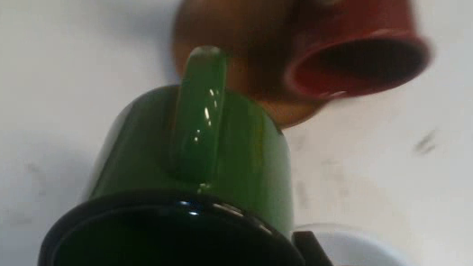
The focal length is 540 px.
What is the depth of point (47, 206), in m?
0.45
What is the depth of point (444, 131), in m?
0.45
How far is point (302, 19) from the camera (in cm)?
36.0
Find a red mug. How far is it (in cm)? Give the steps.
Position in the image: (332, 38)
Endpoints: (293, 33), (413, 18)
Apparent size = √((413 − 293)² + (33 − 18)²) = 121 px
True size ≈ 7.4 cm
Depth = focal length × true size / apparent size = 540 × 7.4 / 121 = 33.0 cm
